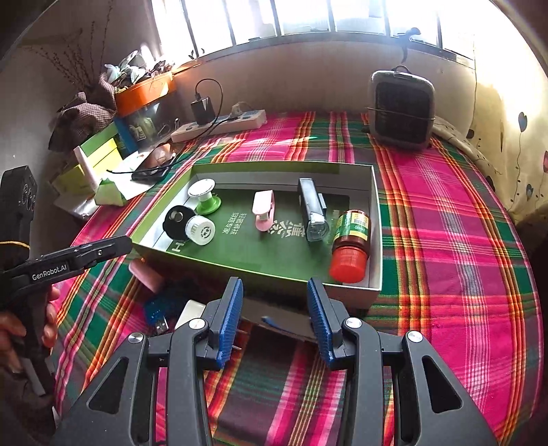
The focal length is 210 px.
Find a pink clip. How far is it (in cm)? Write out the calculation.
Pixel: (263, 202)
Edges: (252, 210), (274, 210)
Span in pixels = 274 - 252 = 22 px
True span ~ 2.1 cm
Distance from the camera = focal length * true span / span in pixels = 210 * 2.1 / 22 = 20.0 cm
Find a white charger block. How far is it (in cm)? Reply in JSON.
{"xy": [252, 119], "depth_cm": 42.3}
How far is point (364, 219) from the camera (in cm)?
16.6
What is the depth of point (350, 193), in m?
0.232
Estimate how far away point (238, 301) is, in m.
0.108
